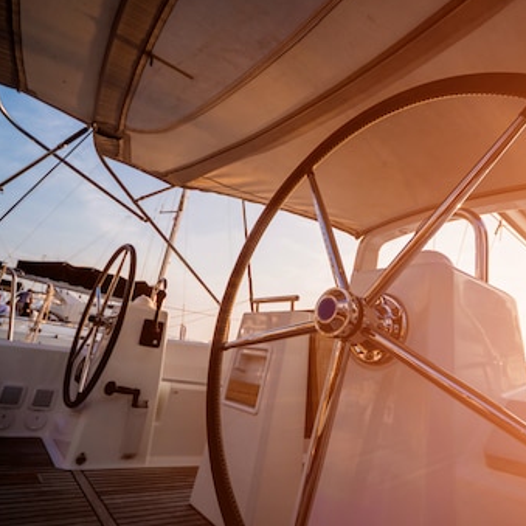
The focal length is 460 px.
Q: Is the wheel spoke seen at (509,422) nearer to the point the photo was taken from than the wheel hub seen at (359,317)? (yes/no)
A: Yes
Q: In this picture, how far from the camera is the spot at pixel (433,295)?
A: Approx. 71.9 cm
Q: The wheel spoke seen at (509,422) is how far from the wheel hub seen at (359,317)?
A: Approx. 21.6 cm
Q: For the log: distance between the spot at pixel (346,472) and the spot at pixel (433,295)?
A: Approx. 29.9 cm
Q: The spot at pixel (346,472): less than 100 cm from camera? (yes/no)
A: Yes
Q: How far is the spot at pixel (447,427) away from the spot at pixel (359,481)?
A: Approx. 15.9 cm
